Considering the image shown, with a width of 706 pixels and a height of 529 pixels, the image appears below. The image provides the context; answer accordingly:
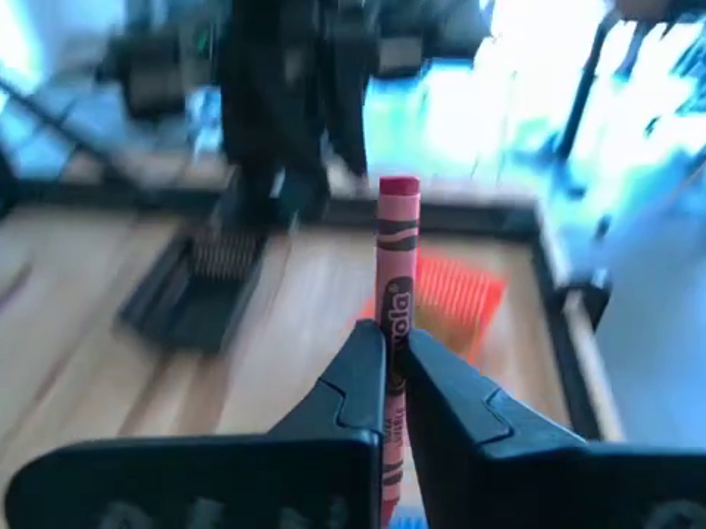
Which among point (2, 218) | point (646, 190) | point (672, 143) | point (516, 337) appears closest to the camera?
point (516, 337)

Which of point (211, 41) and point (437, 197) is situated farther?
point (437, 197)

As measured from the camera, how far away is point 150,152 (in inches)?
32.25

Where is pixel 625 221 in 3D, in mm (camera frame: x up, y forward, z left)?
(198, 2148, -1244)

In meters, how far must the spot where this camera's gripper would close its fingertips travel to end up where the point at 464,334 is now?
0.42

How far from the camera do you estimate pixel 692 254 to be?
1.96 metres

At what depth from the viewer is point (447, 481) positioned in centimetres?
7.1

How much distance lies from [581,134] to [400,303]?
3104mm

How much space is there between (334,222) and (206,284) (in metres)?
0.19

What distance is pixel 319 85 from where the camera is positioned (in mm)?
270

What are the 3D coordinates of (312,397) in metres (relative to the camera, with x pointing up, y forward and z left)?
(-0.020, 0.070, 0.006)

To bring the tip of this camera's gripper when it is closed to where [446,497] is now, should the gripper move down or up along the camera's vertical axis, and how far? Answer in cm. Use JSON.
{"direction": "down", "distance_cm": 1.7}

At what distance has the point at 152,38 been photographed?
22.6 cm

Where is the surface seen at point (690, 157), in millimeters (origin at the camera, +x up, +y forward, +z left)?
(593, 2605, -1878)

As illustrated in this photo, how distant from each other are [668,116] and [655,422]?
2.22 m

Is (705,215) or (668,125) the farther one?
(668,125)

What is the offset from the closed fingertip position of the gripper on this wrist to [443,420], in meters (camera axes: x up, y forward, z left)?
(-0.005, -0.037, -0.001)

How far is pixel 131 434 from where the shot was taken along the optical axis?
1.404ft

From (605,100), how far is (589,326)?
3183 mm

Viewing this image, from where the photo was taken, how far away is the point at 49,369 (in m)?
0.48

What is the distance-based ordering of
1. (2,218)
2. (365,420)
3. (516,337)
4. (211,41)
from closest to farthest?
(365,420), (211,41), (516,337), (2,218)

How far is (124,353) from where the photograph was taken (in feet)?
1.63

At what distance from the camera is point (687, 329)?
164.8cm

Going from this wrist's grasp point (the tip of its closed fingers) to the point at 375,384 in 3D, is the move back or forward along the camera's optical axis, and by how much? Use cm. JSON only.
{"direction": "back", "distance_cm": 3.4}

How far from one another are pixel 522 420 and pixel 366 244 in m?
0.57

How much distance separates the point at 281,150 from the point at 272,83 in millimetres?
33

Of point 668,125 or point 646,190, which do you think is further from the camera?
point 668,125
